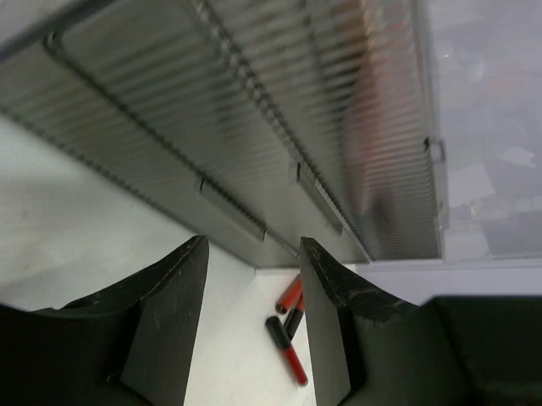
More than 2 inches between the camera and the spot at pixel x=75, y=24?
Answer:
yes
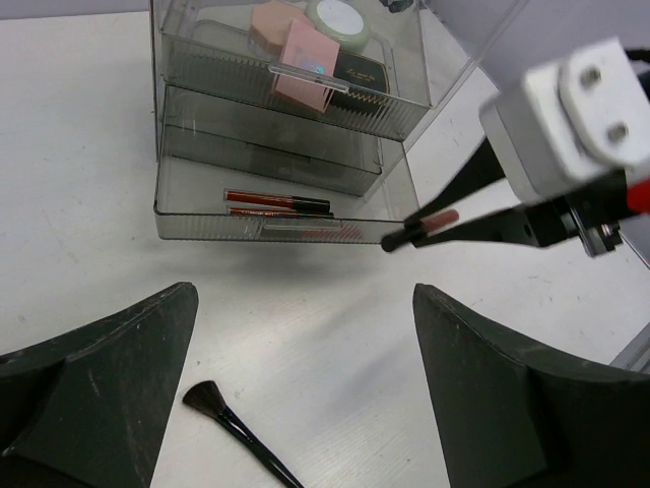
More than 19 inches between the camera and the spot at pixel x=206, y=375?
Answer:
no
